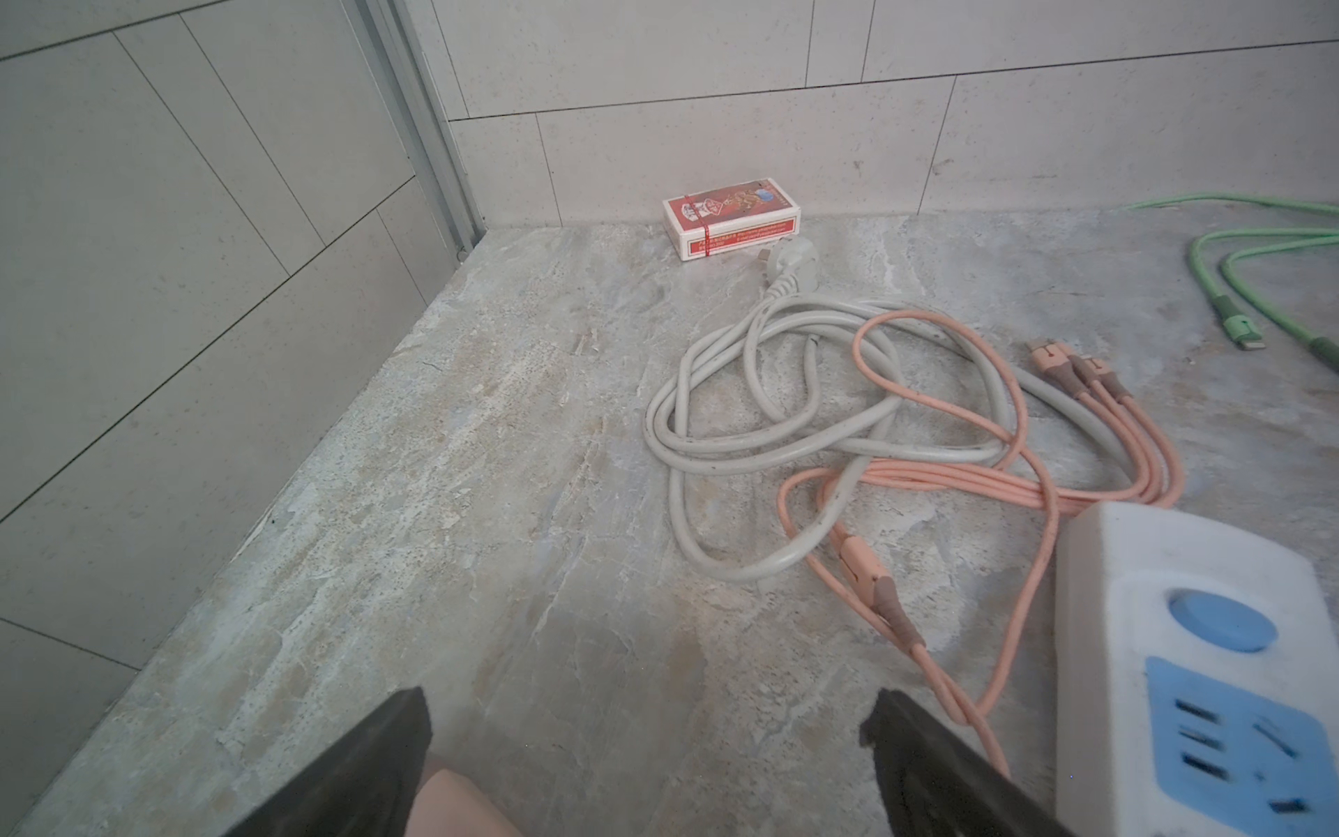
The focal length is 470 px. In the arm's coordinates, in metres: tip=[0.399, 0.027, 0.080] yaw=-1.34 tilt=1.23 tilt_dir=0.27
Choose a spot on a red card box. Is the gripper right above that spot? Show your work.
Red card box: at (731, 220)
Where the gripper would land: (672, 791)
Gap right in the picture: about 0.060 m
Gap up in the picture: about 0.309 m
Picture right, in the arm's axes = (cos(yaw), sin(yaw)) = (cos(-1.34), sin(-1.34)) = (0.229, -0.973)
Picture up, in the arm's axes = (-sin(yaw), cos(yaw)) = (0.973, 0.229)
Move = gap right * picture right + gap up * picture up = 0.060 * (0.229, -0.973) + 0.309 * (0.973, 0.229) = (0.314, 0.012) m
Goal = tip + move = (0.399, 0.027) + (0.314, 0.012) = (0.713, 0.039) m
Length of the move = sqrt(0.314^2 + 0.012^2) = 0.314 m
Lined up (within 0.02 m)? 0.314 >= 0.02, so no
